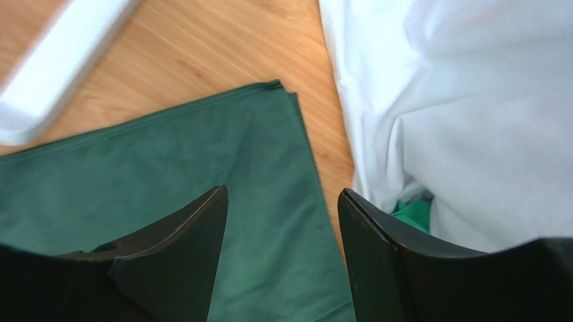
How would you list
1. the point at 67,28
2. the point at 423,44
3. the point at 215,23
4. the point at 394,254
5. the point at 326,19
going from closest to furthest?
the point at 394,254 < the point at 67,28 < the point at 215,23 < the point at 326,19 < the point at 423,44

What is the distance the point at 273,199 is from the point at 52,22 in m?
0.226

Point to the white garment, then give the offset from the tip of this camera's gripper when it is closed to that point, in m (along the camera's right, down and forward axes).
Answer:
(471, 100), offset (0.171, -0.071, 0.110)

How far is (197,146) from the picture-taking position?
0.253 m

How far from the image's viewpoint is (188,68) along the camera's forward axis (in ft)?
0.815

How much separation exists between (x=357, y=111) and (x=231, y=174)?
0.140 meters

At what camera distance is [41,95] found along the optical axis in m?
0.203

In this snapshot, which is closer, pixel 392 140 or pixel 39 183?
pixel 39 183

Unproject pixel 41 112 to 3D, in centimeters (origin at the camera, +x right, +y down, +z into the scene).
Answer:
(-17.5, -3.4, 20.6)

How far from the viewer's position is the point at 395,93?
309mm

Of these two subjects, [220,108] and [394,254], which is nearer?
[394,254]

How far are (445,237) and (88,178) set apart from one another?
0.289 meters

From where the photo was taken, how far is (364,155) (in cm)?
29.9

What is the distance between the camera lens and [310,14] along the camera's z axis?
280 mm

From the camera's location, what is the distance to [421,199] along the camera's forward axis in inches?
12.49

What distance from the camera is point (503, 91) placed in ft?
0.823

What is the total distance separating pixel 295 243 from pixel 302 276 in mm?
36

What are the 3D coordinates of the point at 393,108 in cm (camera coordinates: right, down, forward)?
(11.8, -5.5, 30.7)
